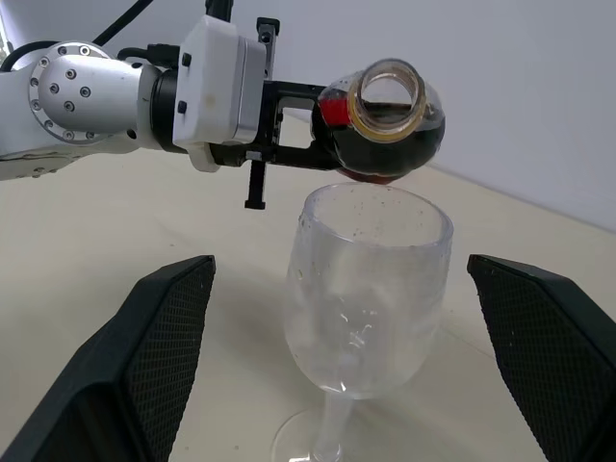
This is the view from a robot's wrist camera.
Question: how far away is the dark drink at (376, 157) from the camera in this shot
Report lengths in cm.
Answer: 16.8

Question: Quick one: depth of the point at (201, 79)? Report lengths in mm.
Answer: 167

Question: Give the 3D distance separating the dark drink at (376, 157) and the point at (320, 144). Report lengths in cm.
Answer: 3.8

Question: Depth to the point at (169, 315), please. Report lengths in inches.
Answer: 2.9

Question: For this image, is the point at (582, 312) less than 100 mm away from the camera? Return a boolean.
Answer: True

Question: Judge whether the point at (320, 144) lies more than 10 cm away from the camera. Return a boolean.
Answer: True

